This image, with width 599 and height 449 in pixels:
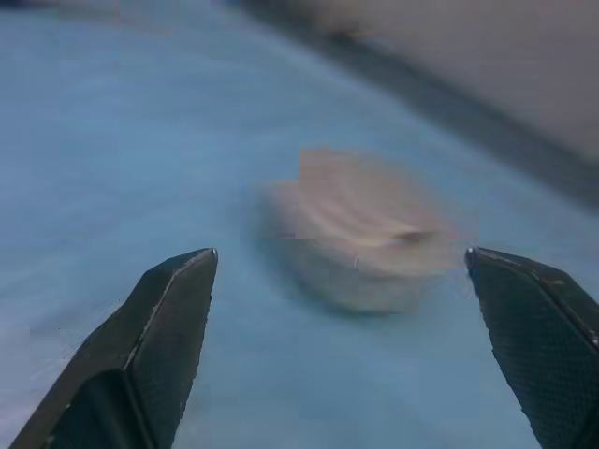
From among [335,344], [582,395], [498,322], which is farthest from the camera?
[335,344]

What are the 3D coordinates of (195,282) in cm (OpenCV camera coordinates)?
(-2.6, 1.4, 8.8)

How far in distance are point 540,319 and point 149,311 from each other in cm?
7.5

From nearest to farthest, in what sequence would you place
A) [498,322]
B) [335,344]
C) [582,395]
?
[582,395] → [498,322] → [335,344]

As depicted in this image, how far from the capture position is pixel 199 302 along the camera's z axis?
92 mm

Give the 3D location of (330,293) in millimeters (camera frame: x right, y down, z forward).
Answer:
(15, 36, 202)

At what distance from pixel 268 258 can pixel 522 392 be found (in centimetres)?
14.4

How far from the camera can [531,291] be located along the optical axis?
0.075 meters

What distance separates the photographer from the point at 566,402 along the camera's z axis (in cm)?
6.5

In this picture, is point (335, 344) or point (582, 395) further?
point (335, 344)

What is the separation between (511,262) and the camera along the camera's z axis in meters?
0.084

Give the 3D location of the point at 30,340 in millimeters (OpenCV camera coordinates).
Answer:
(-102, 42, 136)

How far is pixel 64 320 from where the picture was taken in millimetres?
145

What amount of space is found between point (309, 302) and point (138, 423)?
13.6 cm

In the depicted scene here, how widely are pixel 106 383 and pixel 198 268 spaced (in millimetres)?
36

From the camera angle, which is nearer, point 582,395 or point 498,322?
point 582,395

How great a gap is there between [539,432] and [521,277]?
0.031 meters

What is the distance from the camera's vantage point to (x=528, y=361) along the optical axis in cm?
7.6

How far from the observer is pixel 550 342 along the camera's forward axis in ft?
0.228

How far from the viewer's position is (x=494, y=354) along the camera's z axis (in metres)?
0.091

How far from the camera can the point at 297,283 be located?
0.655ft

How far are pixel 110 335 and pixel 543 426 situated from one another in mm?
84
